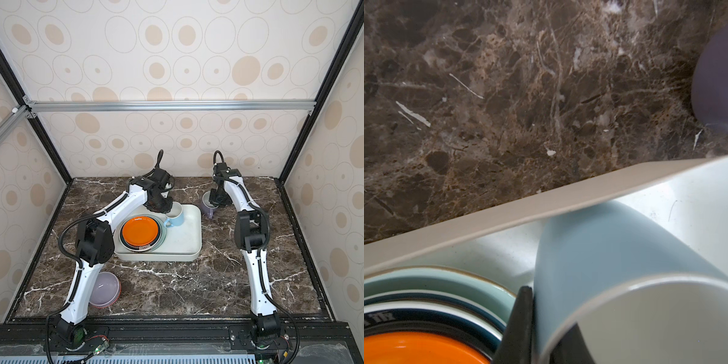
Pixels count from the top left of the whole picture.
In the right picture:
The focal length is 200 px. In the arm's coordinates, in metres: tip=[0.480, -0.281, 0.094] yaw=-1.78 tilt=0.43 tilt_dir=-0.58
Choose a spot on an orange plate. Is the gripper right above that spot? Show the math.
Orange plate: at (393, 349)
Where the gripper would land: (524, 243)
Offset right in the image ≈ -0.078 m
Offset up in the image ≈ -0.038 m
Image right, in the arm's axes = (cos(yaw), sin(yaw)) = (cos(-1.78), sin(-1.78)) = (-0.208, -0.978)
Image up, in the arm's axes = (-sin(yaw), cos(yaw)) = (0.978, -0.208)
Move = offset right × image right + offset up × image up = -0.078 × (-0.208, -0.978) + (-0.038) × (0.978, -0.208) = (-0.021, 0.084) m
New position = tip + move = (0.480, -0.281) + (-0.021, 0.084) = (0.459, -0.197) m
Distance to move = √((-0.021)² + 0.084²) = 0.087 m
Lined up (within 0.02 m)? 0.087 ≥ 0.02, so no
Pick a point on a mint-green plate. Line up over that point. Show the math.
Mint-green plate: at (441, 284)
Where the gripper would land: (524, 243)
Offset right in the image ≈ -0.058 m
Offset up in the image ≈ -0.015 m
Image right, in the arm's axes = (cos(yaw), sin(yaw)) = (cos(-1.78), sin(-1.78)) = (-0.208, -0.978)
Image up, in the arm's axes = (-sin(yaw), cos(yaw)) = (0.978, -0.208)
Move = offset right × image right + offset up × image up = -0.058 × (-0.208, -0.978) + (-0.015) × (0.978, -0.208) = (-0.003, 0.060) m
New position = tip + move = (0.480, -0.281) + (-0.003, 0.060) = (0.477, -0.221) m
Distance to move = √((-0.003)² + 0.060²) = 0.060 m
Lined up to begin with (within 0.02 m)? 0.060 ≥ 0.02, so no
